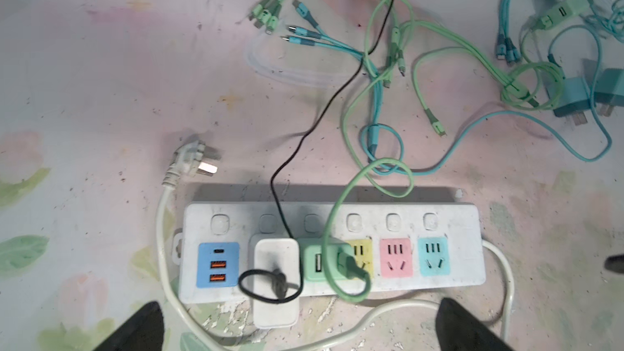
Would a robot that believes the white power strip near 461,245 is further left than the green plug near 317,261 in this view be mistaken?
Yes
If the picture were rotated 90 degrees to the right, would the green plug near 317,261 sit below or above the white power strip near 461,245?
Above
